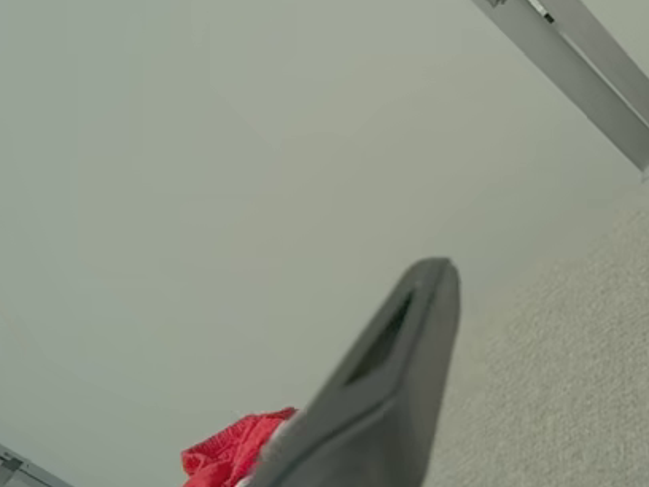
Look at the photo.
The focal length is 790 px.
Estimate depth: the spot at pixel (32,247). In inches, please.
43
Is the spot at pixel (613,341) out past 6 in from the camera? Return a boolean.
true
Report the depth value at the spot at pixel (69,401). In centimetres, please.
123
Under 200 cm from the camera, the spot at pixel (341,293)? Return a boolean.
true
